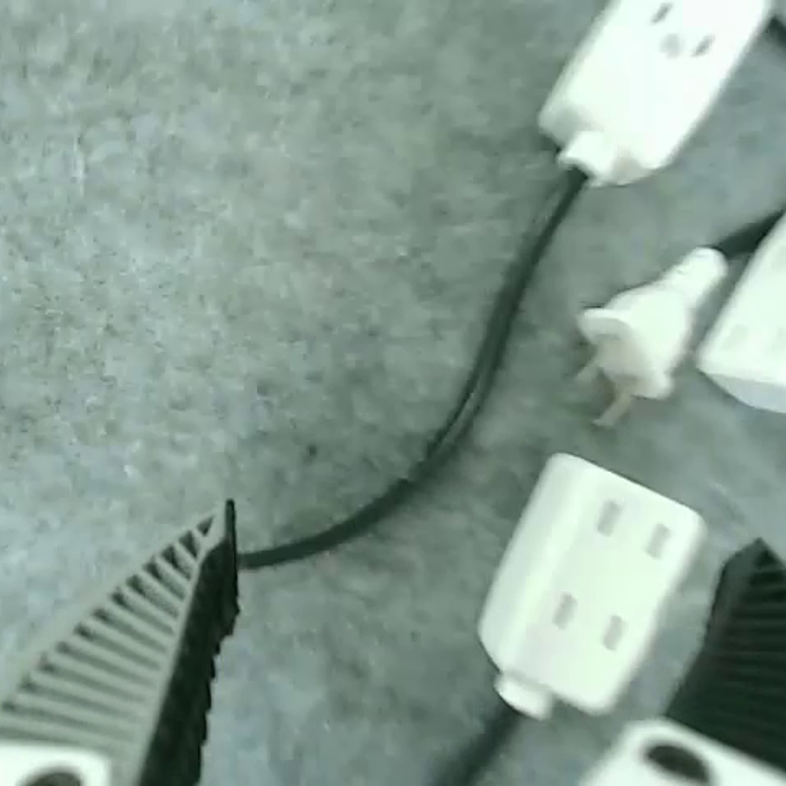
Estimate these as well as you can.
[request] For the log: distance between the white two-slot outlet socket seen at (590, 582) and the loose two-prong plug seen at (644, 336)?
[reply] approx 5.6cm
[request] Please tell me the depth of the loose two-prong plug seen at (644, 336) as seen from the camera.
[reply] About 16.7cm.
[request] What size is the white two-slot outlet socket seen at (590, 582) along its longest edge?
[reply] Around 5.6cm long.
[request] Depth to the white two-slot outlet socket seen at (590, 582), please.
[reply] Looks like 15.6cm.
